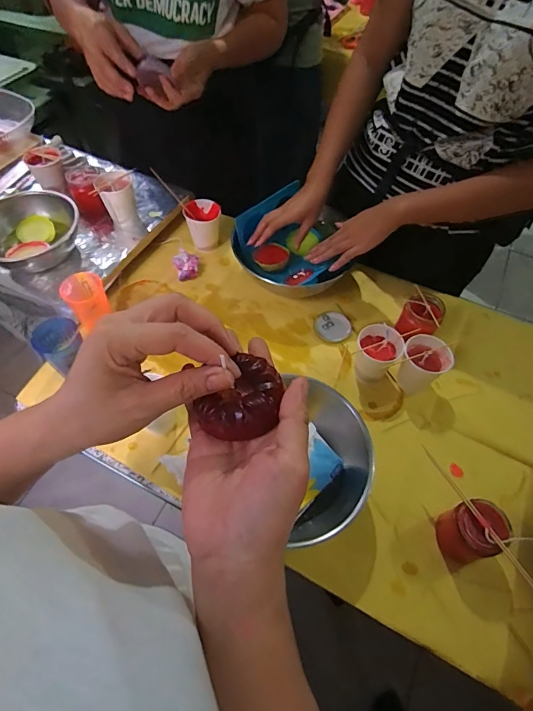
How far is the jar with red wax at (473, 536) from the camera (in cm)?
56.5
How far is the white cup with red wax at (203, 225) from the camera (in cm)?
85.1
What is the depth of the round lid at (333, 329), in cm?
76.8
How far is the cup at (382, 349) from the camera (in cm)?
70.7
